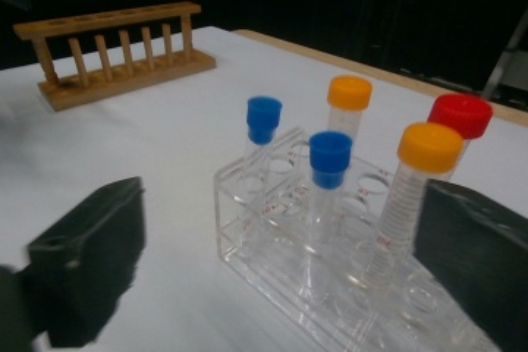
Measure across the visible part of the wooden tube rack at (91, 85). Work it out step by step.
Real span ≈ 21.0 cm
Edge pixels: (41, 66), (191, 26)
Apparent span = √((191 − 41)² + (66 − 26)²) = 155 px
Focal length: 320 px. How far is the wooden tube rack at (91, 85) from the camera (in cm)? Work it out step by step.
Distance from the camera = focal length × real span / apparent span = 320 × 21.0 / 155 = 43.4 cm
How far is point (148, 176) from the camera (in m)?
0.288
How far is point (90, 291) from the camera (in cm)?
6.2
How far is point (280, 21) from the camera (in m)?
1.429
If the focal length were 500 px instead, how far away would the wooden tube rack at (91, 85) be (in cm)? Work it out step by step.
Distance from the camera = focal length × real span / apparent span = 500 × 21.0 / 155 = 67.7 cm
